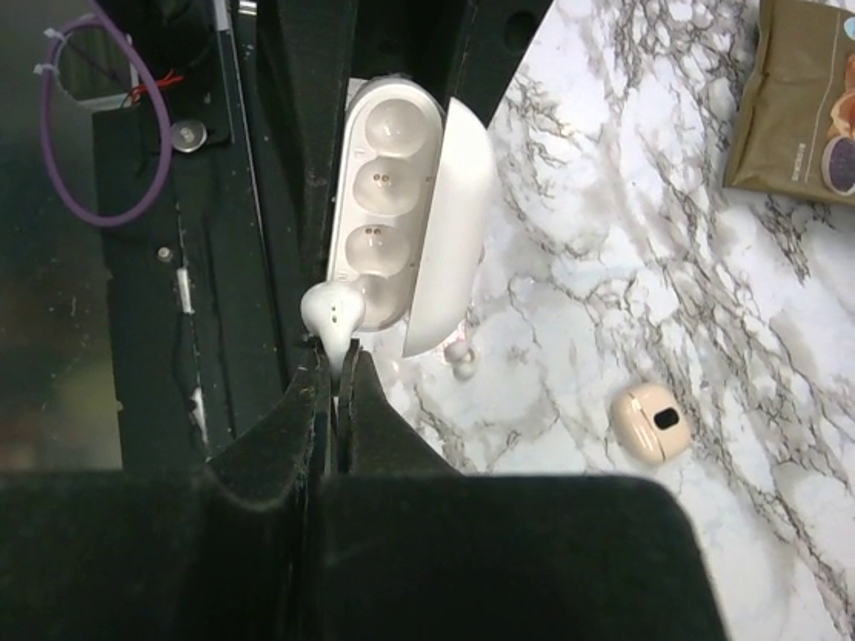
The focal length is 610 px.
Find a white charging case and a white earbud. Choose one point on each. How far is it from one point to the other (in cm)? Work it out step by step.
White charging case: at (419, 172), depth ~ 15.0 cm
White earbud: at (334, 306), depth ~ 14.2 cm
Difference across the image ~ 3.9 cm
Depth difference = 15.0 - 14.2 = 0.8 cm
Total distance = sqrt(difference across the image**2 + depth difference**2) = sqrt(3.9**2 + 0.8**2) = 4.0 cm
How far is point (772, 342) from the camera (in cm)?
45.8
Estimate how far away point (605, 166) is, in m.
0.493
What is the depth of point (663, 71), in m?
0.515
